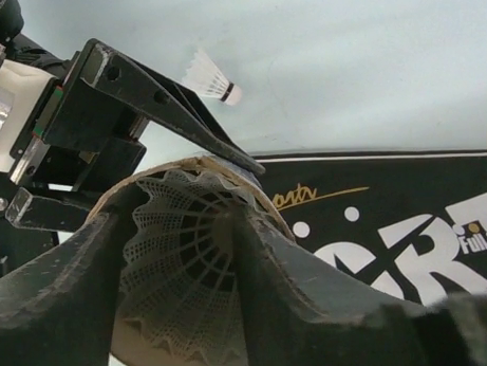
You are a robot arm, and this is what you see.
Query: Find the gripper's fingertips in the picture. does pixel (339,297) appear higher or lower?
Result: Pixel (339,297) is lower in the picture.
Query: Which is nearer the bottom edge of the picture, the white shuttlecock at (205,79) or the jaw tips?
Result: The jaw tips are closer to the bottom edge than the white shuttlecock at (205,79).
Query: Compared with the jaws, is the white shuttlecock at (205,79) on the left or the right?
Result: For alignment with the white shuttlecock at (205,79), the direction of travel is right.
